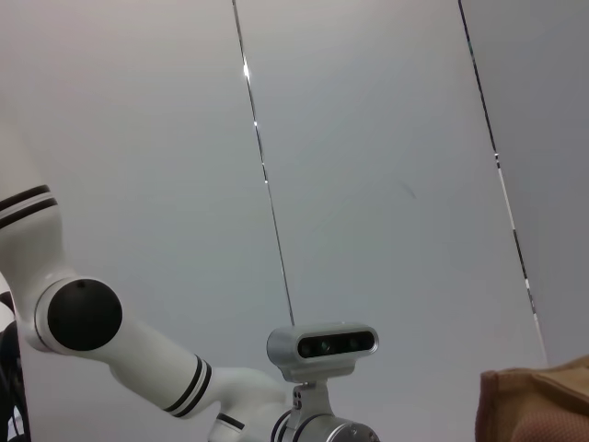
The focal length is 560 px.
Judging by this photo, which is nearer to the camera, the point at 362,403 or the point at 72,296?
the point at 72,296

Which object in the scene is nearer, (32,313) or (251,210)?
(32,313)

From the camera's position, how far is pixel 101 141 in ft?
2.909

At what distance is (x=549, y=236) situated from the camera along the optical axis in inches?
35.31

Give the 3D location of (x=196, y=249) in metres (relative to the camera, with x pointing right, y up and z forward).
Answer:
(-0.167, -0.043, 0.893)

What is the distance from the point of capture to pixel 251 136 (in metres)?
0.932

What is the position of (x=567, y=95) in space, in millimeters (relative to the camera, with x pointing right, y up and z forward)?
(385, 183, 812)

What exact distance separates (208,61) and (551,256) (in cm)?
64.4

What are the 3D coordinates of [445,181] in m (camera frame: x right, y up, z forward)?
(0.254, 0.071, 0.979)

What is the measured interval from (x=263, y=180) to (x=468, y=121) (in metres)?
0.386

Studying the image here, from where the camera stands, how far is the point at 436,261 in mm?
959

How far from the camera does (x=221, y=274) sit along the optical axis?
2.940 ft

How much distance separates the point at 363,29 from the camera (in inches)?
38.90

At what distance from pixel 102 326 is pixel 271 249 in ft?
1.438

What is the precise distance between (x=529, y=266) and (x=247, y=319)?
48.6cm

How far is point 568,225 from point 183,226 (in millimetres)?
595

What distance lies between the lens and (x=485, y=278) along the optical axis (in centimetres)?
96.9

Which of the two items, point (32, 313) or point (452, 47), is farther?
point (452, 47)

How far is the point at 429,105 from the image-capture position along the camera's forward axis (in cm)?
99.2

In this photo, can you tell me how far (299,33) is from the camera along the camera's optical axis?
3.175 feet

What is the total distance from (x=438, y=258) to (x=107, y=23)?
67.3 centimetres
